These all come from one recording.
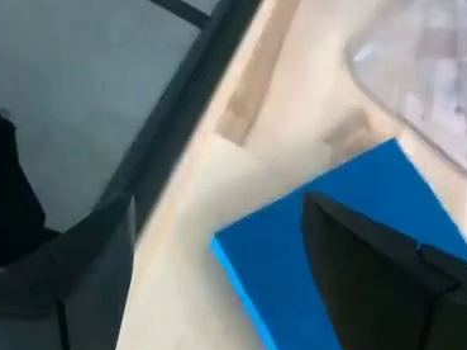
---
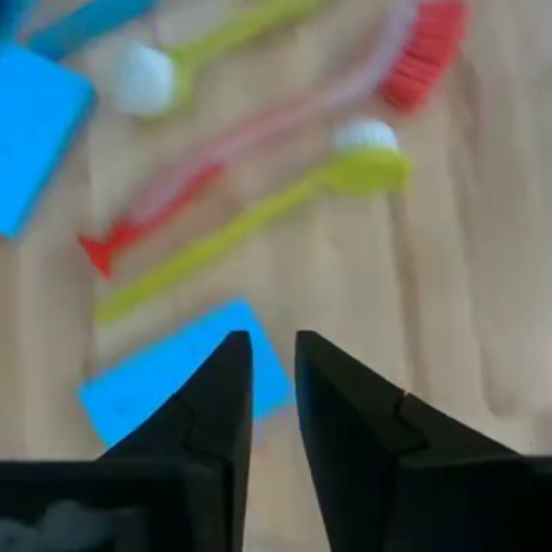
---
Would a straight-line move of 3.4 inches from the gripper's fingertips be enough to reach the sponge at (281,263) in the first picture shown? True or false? True.
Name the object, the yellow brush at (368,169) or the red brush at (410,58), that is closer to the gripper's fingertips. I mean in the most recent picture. yellow brush
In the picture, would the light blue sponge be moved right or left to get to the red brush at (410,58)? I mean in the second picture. right
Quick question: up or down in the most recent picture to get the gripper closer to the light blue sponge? up
